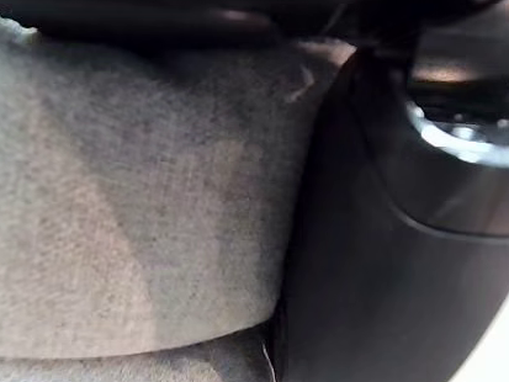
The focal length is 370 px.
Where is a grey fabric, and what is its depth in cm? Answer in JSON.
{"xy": [47, 197], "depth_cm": 6.3}
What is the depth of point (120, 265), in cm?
6.5
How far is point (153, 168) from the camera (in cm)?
6.4
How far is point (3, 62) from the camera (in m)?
0.064
